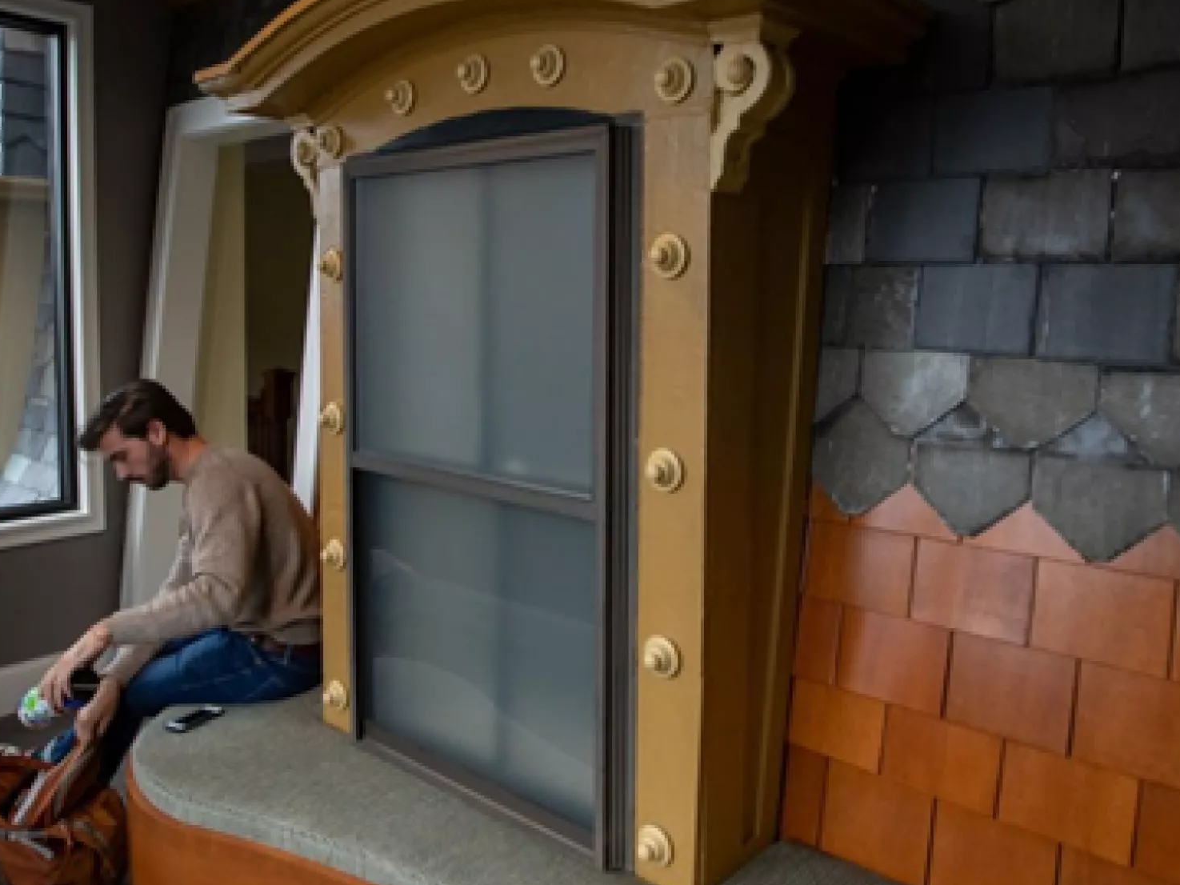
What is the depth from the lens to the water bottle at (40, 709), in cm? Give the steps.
Edge pixels: (17, 713), (101, 681)
Actual span parallel to the image plane: about 19.0 cm
Span in the image = sqrt((101 - 17)^2 + (713 - 681)^2) = 90 px
Focal length: about 1010 px
Depth = focal length * actual span / span in the image = 1010 * 19.0 / 90 = 213.2 cm
